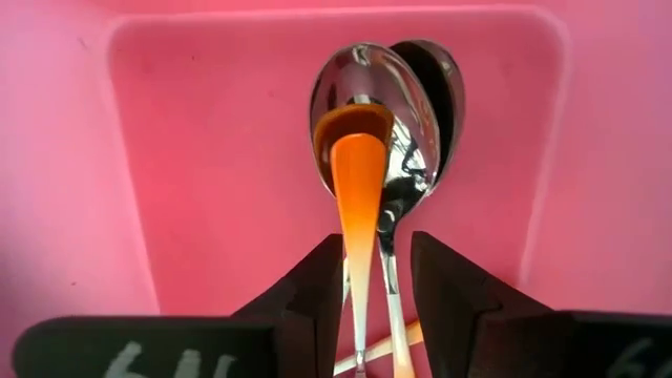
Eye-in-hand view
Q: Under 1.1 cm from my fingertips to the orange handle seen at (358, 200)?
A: No.
